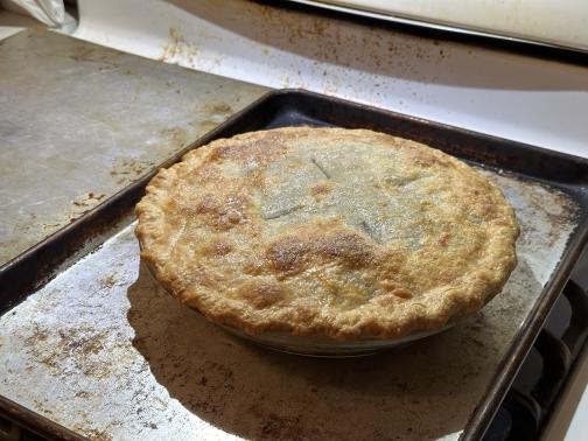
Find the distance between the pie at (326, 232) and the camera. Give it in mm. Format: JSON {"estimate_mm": 734}
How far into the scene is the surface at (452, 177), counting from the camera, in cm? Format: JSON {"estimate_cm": 80.5}
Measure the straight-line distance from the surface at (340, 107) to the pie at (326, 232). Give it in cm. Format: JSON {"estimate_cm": 27.3}
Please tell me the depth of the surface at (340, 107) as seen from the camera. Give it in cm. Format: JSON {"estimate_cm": 98.3}
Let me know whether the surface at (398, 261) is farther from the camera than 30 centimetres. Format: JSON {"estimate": true}
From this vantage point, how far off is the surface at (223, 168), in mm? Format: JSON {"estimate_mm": 813}
